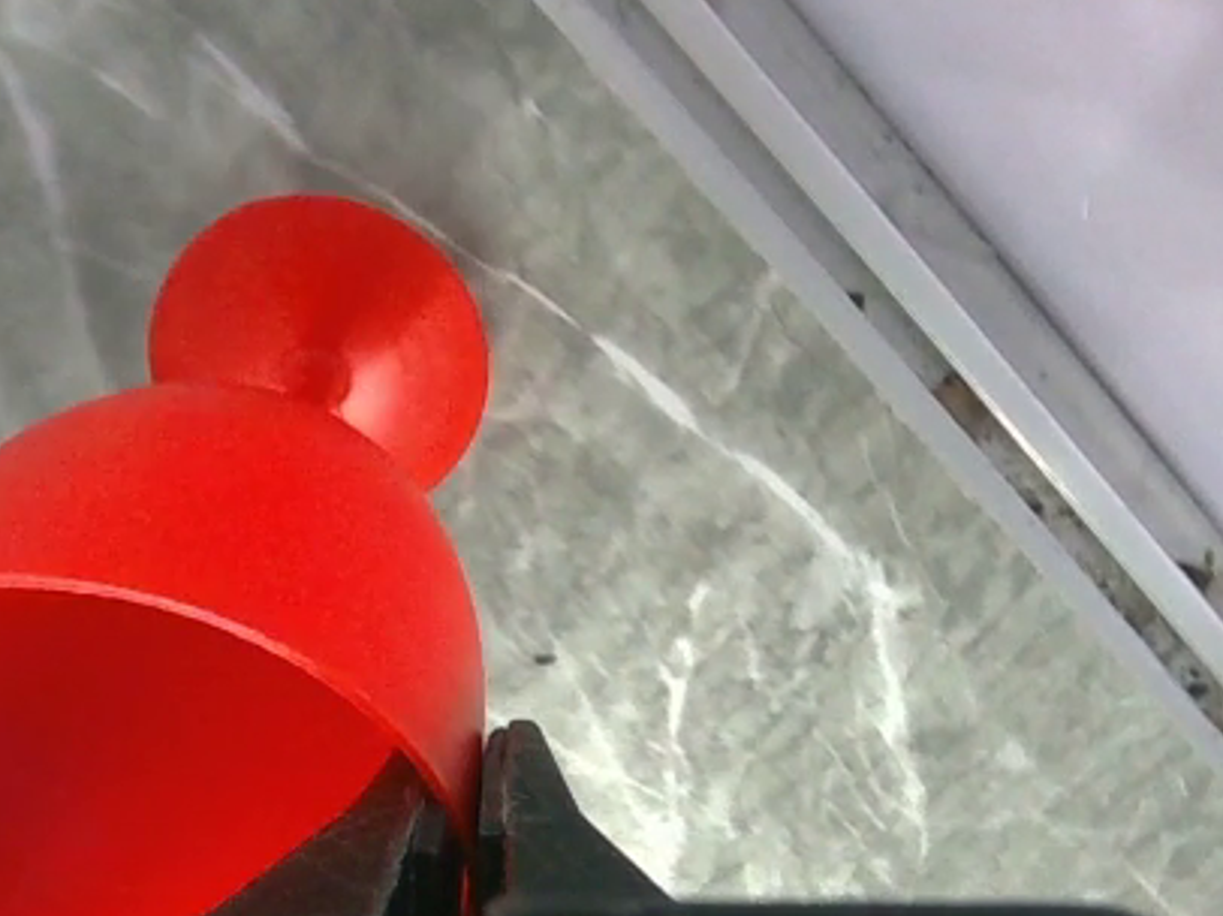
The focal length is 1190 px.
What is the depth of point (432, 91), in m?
0.26
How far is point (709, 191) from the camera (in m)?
0.27
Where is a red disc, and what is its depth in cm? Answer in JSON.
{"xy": [308, 296], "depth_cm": 24.9}
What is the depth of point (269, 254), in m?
0.25
